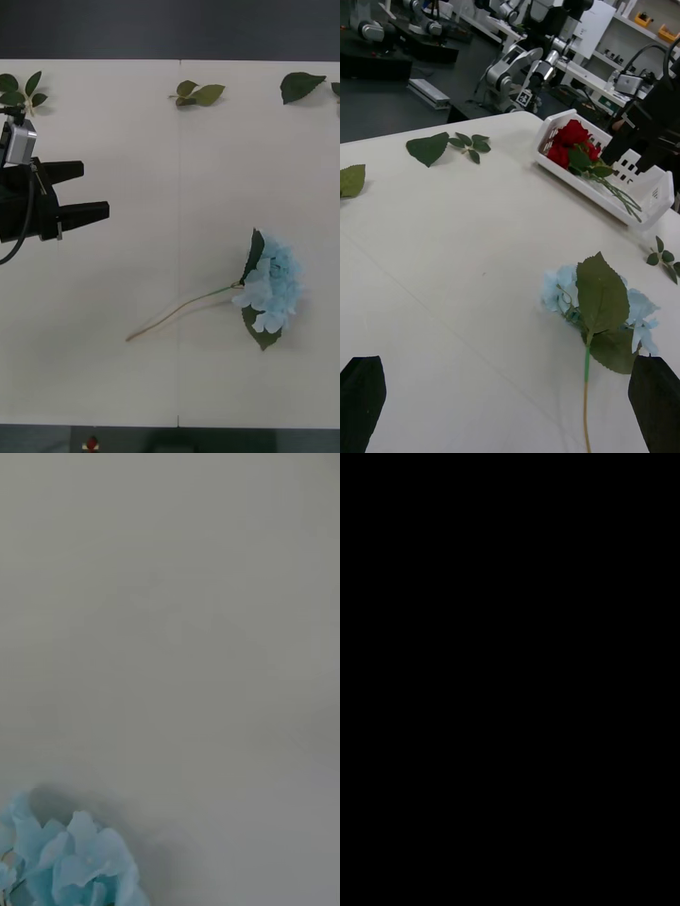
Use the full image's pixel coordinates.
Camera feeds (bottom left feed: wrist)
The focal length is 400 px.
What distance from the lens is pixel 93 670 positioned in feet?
0.911

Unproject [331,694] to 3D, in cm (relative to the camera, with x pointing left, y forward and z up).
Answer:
(-11.3, 28.2, -1.0)

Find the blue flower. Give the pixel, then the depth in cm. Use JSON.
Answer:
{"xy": [75, 890], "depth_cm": 26.3}

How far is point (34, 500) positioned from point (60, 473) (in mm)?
23

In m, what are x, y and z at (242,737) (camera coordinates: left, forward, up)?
(-0.053, 0.292, -0.042)

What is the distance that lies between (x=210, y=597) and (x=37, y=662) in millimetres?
128

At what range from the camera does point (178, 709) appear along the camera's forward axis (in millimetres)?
286

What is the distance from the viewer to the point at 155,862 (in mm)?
327

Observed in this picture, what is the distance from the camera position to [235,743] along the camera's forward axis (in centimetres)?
29.4

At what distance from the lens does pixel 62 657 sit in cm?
27.5

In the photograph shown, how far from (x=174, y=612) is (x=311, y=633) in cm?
9.3

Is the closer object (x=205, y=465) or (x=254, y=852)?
(x=205, y=465)

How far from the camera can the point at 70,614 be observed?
266 millimetres

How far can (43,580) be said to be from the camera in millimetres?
259

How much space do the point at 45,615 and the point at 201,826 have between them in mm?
198

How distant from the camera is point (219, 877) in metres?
0.331
